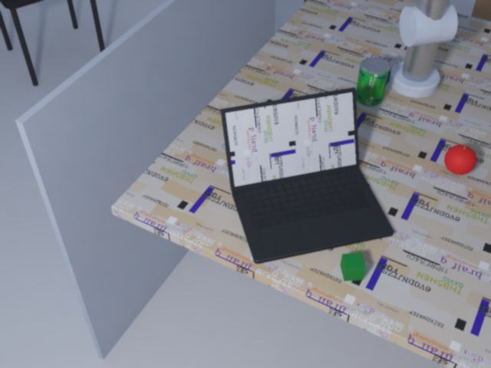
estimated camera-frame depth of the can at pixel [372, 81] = 1.56 m.
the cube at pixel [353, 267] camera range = 1.21 m.
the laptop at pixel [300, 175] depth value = 1.42 m.
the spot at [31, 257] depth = 2.36 m.
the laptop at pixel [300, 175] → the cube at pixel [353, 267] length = 0.29 m.
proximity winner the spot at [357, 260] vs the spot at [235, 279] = The spot at [357, 260].
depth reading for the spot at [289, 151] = 1.39 m.
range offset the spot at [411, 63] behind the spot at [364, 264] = 0.39 m.
